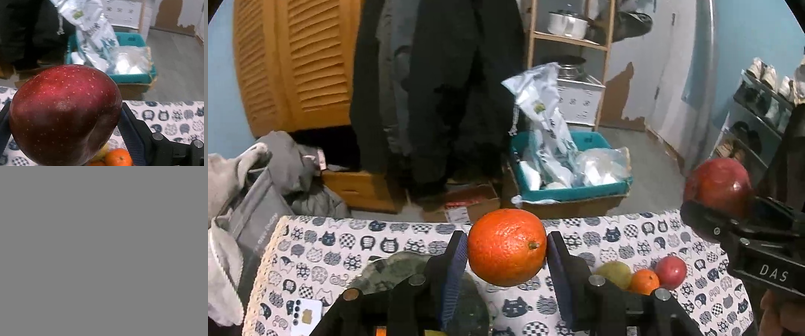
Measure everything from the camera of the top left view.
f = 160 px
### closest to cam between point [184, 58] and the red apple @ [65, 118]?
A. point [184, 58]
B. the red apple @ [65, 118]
B

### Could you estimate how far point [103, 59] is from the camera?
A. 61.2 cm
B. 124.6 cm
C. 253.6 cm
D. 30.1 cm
A

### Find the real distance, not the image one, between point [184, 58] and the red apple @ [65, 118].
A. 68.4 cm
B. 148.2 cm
B

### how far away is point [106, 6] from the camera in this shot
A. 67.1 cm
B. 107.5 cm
A

